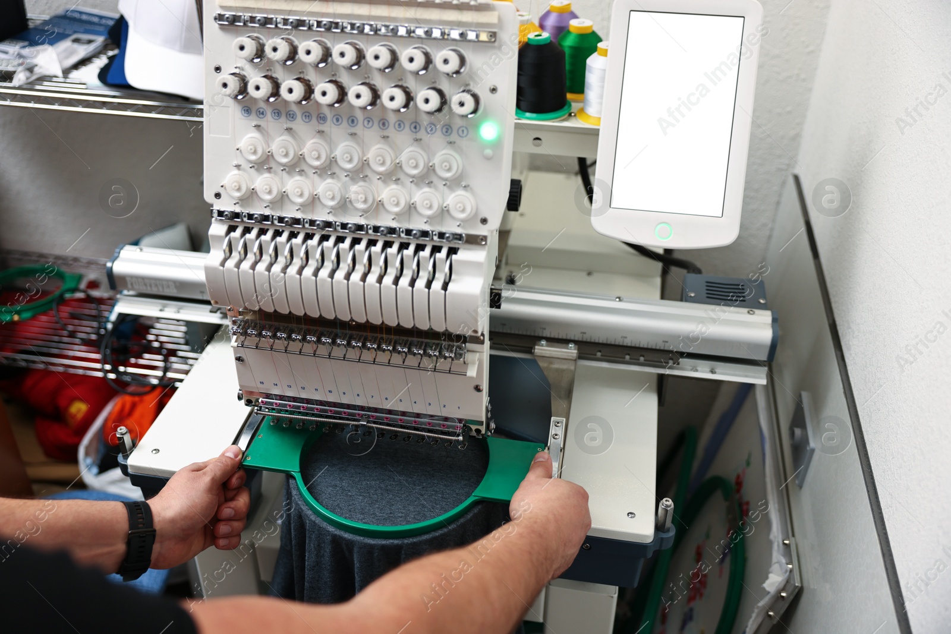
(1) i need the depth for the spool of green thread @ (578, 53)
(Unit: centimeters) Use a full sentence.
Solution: The distance between the lens and the spool of green thread @ (578, 53) is 120.0cm.
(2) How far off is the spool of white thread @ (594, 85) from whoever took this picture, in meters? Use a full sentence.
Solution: Looking through the camera, the spool of white thread @ (594, 85) is about 1.165m away.
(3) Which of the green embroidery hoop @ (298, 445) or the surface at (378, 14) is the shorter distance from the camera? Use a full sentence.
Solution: Of the green embroidery hoop @ (298, 445) and the surface at (378, 14), the lower depth value goes to the surface at (378, 14).
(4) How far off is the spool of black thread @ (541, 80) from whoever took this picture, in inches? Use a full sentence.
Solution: The spool of black thread @ (541, 80) has a depth from the camera of 45.7in.
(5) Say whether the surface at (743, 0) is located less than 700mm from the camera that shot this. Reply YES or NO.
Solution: NO
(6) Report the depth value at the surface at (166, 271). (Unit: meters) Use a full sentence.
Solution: Along the camera's viewing axis, the surface at (166, 271) is 1.235m out.
